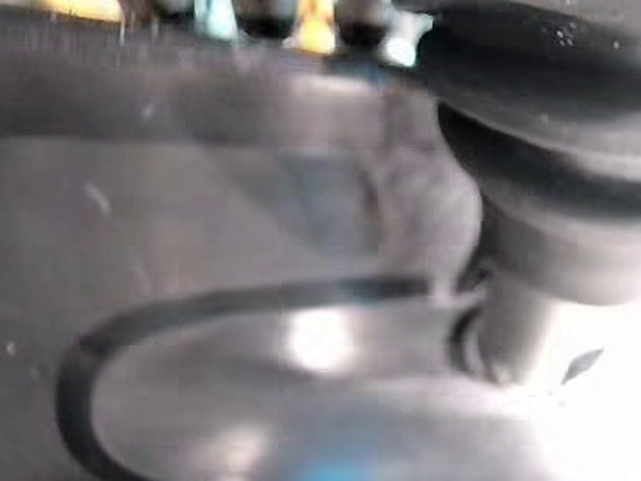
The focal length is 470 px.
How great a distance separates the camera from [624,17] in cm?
5.5

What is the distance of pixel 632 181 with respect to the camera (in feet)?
0.231

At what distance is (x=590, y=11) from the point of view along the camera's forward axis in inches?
2.10

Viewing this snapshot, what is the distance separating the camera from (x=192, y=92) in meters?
0.085

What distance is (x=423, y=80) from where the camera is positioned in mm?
71

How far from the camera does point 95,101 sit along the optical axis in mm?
84

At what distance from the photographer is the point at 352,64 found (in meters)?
0.096

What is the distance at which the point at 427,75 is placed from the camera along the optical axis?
7.0 cm

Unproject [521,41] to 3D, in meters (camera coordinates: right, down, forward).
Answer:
(0.025, -0.025, 0.060)

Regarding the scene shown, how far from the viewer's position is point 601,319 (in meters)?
0.091
